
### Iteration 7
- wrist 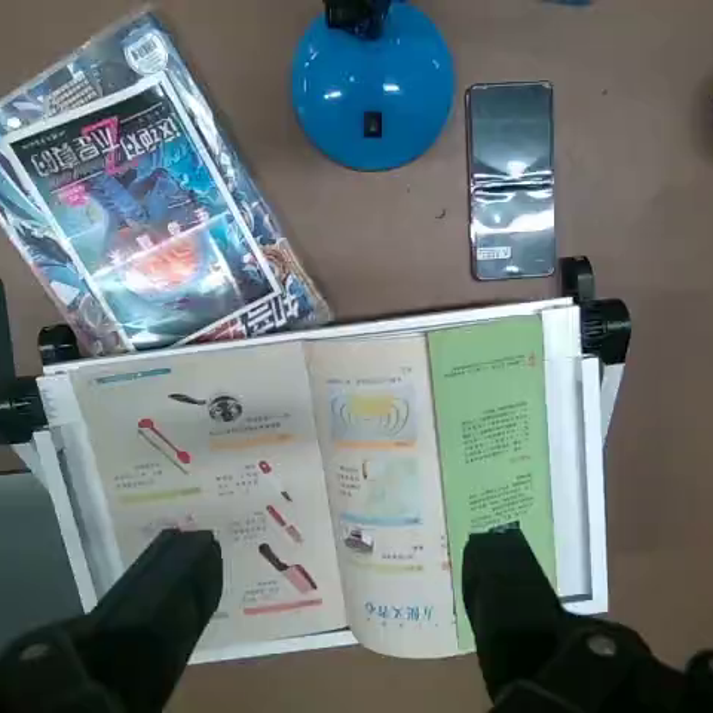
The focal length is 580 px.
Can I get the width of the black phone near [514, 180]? I'd say 77 mm.
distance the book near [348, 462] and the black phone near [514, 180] Approximately 289 mm.

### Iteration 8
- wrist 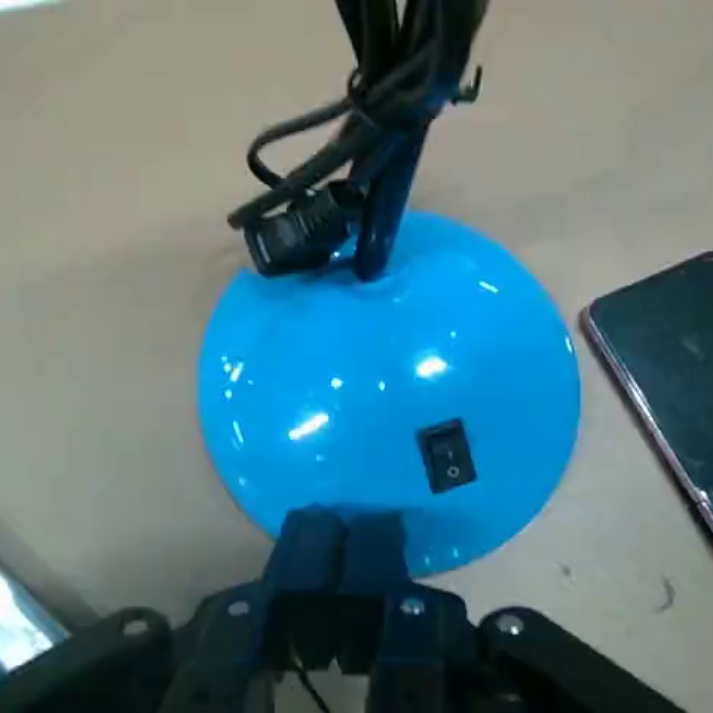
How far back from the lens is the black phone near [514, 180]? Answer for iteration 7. It's roughly 507 mm from the lens.
